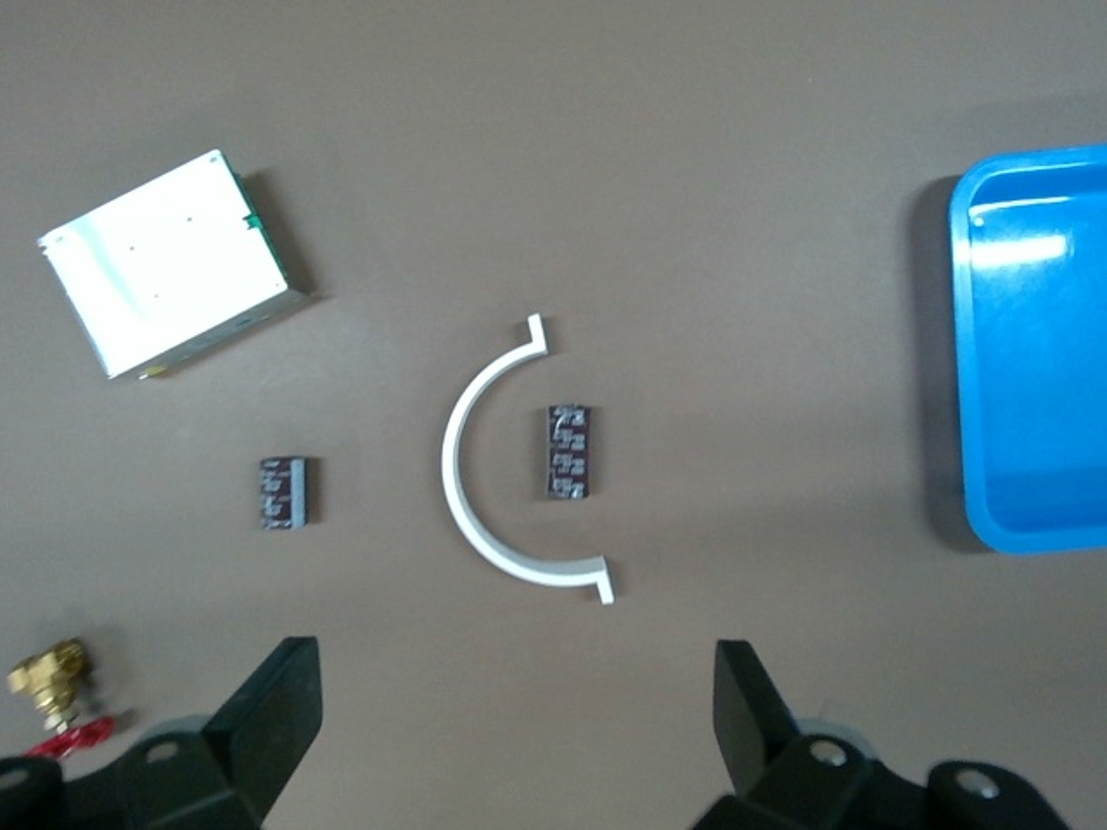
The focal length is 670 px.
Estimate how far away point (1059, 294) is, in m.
0.463
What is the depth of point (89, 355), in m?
0.464
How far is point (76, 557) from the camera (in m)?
0.473
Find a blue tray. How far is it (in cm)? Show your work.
Pixel: (1028, 211)
Edges: (1028, 153), (1028, 552)
Apparent span = 552 − 153 = 399 px
Physical span ≈ 26.2 cm
Distance = focal length × physical span ÷ apparent span = 670 × 26.2 ÷ 399 = 44.0 cm
